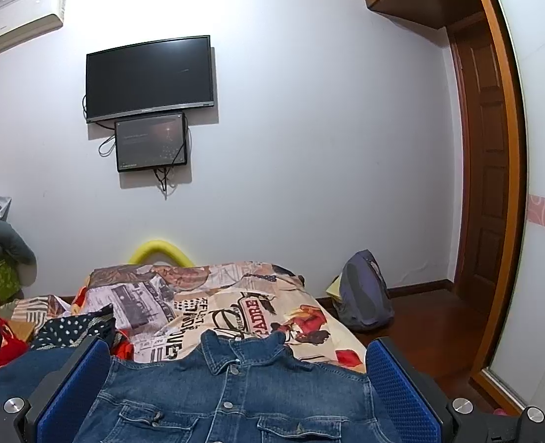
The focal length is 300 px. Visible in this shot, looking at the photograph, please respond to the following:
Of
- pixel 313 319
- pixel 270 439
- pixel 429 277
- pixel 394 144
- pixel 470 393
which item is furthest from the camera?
pixel 429 277

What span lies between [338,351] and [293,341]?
11.8 centimetres

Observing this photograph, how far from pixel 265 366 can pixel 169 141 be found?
1.308 metres

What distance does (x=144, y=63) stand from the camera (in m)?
1.419

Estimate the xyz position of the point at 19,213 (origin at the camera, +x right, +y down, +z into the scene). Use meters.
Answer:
(-1.574, -0.101, 1.434)

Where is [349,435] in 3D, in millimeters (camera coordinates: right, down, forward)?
(129, 318, 371)

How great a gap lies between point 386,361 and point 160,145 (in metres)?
1.610

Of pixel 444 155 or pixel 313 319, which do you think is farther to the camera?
pixel 444 155

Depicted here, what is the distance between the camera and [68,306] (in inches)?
39.33

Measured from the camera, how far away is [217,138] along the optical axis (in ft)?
5.368

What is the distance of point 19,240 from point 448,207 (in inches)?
114.70

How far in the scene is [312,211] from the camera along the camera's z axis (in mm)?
1814

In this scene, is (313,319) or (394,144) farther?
(394,144)

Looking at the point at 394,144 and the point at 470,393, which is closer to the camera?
the point at 470,393

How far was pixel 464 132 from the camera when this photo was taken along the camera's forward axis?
181.5 centimetres

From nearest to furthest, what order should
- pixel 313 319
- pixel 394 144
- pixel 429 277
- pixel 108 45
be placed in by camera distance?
pixel 313 319
pixel 108 45
pixel 394 144
pixel 429 277

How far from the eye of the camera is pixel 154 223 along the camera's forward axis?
164.2 centimetres

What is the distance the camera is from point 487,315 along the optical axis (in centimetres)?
161.4

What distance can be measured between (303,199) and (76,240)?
54.63 inches

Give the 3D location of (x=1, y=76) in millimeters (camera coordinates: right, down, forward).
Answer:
(-1726, -1059, 1240)

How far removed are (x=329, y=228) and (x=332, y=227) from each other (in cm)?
2.4

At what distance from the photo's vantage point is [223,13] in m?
1.510

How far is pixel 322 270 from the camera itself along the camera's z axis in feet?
6.205
